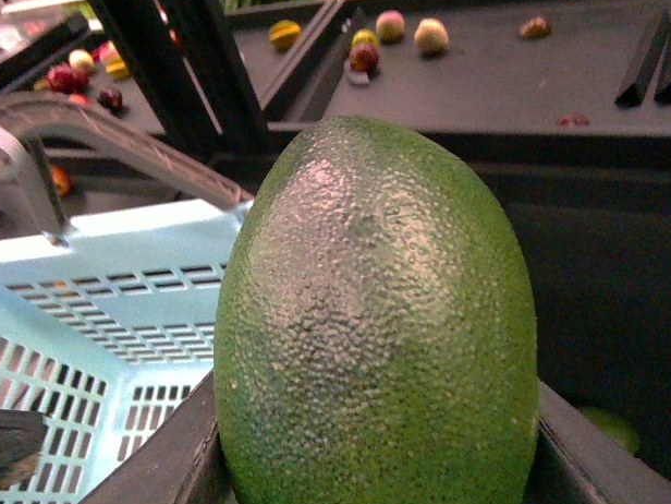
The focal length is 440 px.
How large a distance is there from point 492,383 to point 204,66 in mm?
904

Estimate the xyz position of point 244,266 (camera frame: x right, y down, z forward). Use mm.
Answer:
(-15, 2, 69)

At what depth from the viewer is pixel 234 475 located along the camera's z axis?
0.07m

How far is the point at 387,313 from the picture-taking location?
2.42 inches

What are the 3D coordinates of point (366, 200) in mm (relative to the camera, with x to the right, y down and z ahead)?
(5, -8, 65)

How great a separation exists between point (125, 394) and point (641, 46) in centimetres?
119.8

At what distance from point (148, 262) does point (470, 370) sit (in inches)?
10.63

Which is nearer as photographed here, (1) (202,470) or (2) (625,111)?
(1) (202,470)

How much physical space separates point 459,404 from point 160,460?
1.72 inches

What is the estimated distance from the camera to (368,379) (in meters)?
0.06

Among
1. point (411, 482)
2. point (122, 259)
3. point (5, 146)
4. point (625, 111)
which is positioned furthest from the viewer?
point (625, 111)

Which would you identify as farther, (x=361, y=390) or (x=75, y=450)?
(x=75, y=450)

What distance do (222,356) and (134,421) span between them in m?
0.41

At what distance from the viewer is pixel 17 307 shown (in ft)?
1.09

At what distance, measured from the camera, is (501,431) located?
0.06 metres

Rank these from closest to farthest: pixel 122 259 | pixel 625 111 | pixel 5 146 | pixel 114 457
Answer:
1. pixel 5 146
2. pixel 122 259
3. pixel 114 457
4. pixel 625 111

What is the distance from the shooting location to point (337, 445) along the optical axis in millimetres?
59

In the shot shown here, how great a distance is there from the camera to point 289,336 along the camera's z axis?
0.206 ft

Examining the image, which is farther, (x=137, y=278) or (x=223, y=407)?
(x=137, y=278)

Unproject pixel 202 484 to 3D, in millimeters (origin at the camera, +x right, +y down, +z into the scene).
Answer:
(-20, 34, 63)

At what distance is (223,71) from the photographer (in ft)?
2.81

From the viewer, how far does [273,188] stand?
74mm
